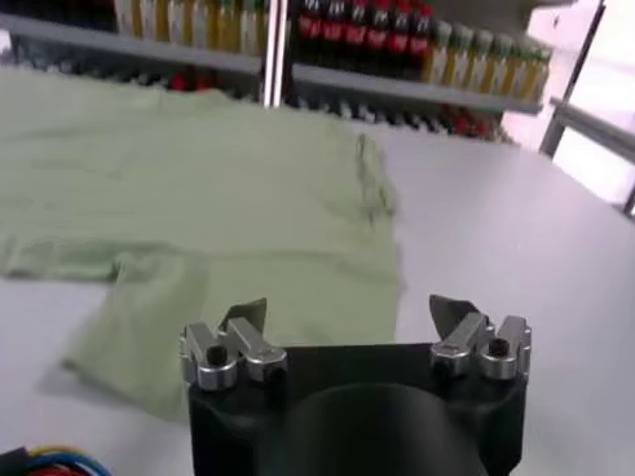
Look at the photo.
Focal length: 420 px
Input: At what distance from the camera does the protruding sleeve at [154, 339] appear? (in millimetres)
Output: roughly 317 mm
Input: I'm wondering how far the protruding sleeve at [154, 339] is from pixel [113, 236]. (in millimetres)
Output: roughly 137 mm
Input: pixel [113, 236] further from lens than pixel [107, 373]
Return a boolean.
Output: true
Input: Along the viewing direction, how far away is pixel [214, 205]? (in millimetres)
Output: roughly 481 mm
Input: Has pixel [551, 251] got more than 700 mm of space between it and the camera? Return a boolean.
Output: false
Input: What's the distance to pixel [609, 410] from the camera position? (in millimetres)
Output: roughly 309 mm
